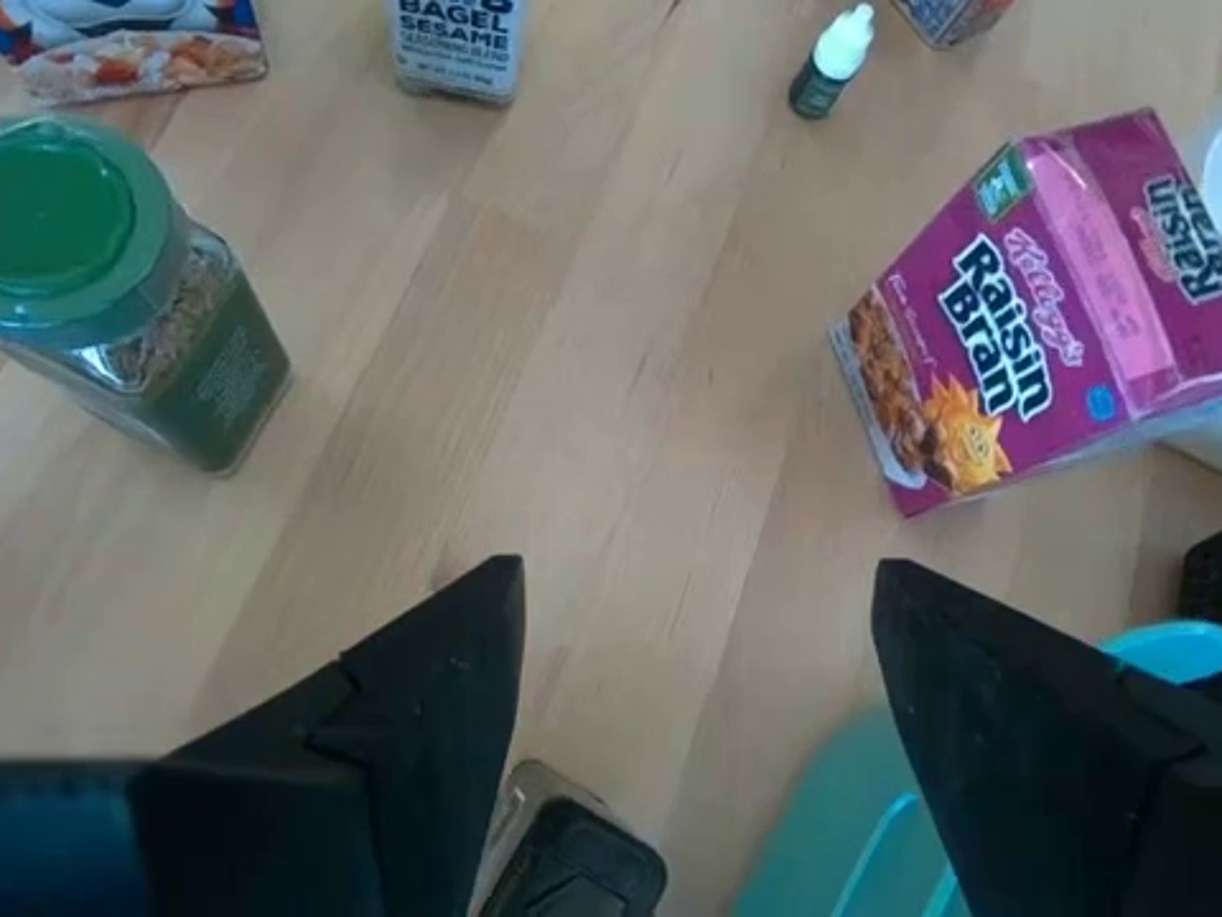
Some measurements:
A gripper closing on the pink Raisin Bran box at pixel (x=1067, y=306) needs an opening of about 72 mm.
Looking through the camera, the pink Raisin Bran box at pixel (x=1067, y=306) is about 185 mm away.
